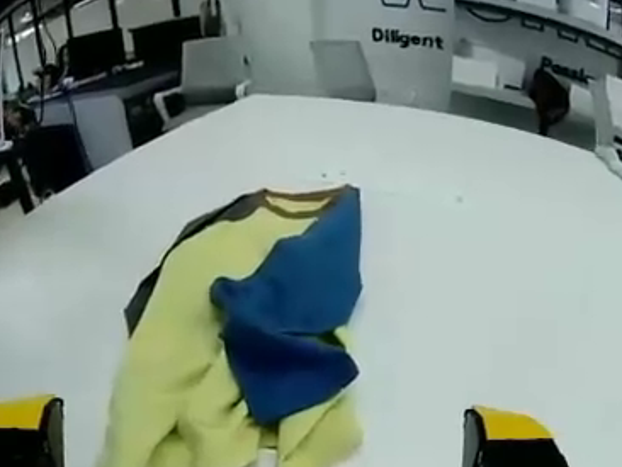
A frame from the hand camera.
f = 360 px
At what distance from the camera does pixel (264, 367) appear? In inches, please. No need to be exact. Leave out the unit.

10

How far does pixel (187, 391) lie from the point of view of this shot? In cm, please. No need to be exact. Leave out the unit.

25

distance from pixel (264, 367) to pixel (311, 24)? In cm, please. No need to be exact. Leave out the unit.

249

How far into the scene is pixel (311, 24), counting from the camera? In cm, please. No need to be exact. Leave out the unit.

221

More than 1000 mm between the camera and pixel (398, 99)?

Yes

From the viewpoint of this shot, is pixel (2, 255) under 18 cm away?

No

